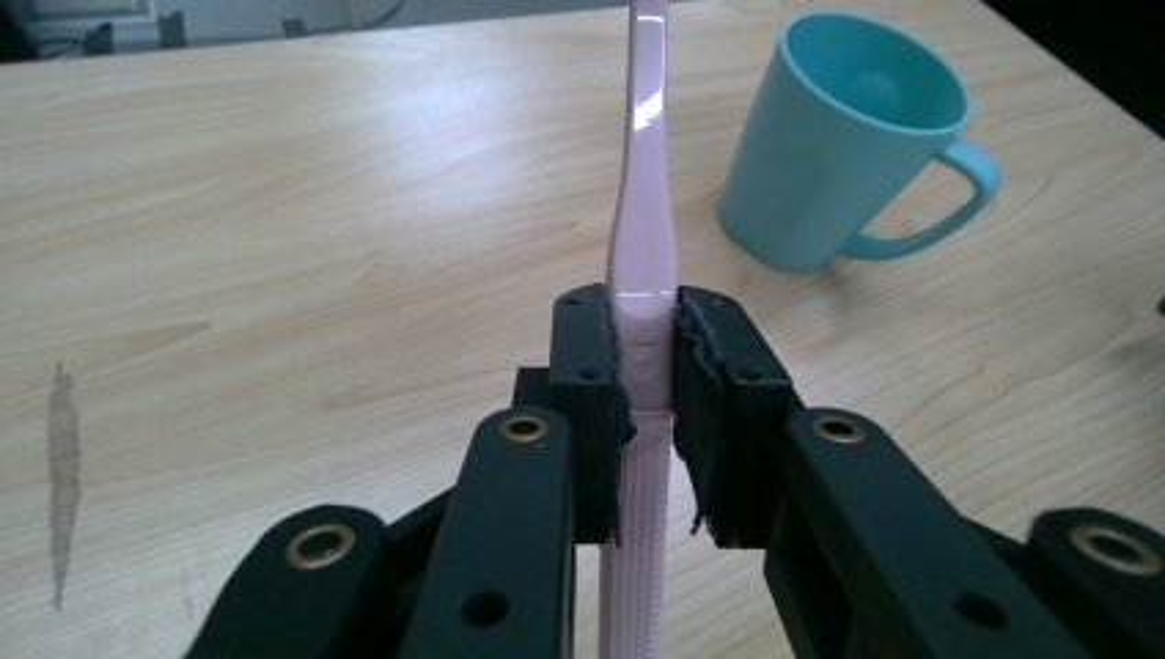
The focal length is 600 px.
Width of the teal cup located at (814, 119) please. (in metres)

0.107 metres

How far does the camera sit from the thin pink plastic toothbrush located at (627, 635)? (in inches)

4.1 inches

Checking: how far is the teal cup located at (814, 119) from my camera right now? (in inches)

9.7 inches

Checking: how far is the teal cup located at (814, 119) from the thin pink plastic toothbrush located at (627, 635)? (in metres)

0.220 metres

